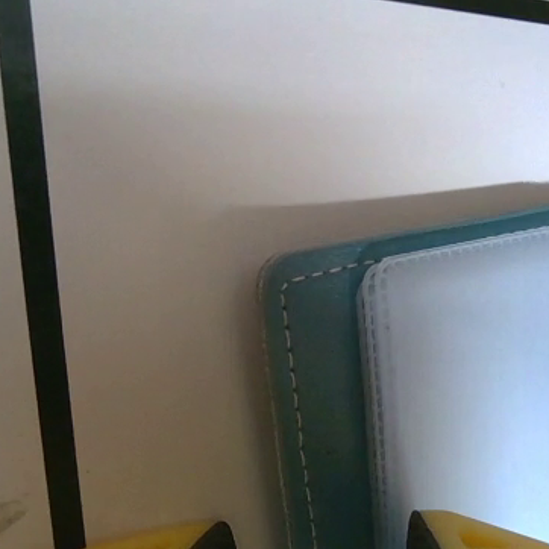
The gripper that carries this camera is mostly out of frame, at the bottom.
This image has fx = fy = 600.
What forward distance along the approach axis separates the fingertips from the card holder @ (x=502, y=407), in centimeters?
1.8 centimeters or so.
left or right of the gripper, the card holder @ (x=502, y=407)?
The answer is right.
